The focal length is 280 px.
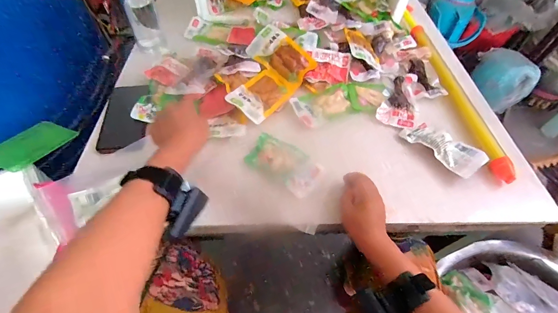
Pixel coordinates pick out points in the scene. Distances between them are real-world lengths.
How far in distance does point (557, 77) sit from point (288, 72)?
44.60 inches

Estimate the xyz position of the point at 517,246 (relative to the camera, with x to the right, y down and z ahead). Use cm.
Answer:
(63.3, 24.0, 74.1)

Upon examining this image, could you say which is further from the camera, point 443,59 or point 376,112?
point 443,59

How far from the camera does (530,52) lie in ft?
3.52

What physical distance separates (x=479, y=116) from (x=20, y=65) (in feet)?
3.78

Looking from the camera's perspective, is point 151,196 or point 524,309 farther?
point 524,309

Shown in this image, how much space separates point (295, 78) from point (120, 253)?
18.15 inches

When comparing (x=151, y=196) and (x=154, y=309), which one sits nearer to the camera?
(x=151, y=196)

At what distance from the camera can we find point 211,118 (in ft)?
1.74

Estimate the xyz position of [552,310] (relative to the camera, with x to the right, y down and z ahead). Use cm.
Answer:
(62.7, 35.3, 64.0)

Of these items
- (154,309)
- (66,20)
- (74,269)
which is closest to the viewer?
(74,269)

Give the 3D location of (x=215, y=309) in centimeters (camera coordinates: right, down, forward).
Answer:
(-9.4, 22.7, 41.4)

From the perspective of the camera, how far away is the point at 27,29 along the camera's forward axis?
2.553 ft

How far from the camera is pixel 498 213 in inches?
17.86

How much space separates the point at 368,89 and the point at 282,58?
19.5cm

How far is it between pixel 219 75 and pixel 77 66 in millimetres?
621

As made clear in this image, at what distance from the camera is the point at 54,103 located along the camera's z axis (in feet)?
2.84

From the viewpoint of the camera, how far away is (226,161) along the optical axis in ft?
1.61

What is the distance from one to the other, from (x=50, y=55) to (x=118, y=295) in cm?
89.7

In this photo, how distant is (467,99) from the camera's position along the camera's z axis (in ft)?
1.89

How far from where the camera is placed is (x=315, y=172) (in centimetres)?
47.1

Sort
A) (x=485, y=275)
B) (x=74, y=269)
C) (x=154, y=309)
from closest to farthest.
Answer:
(x=74, y=269) < (x=154, y=309) < (x=485, y=275)

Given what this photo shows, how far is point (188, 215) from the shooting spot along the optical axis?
35.3cm
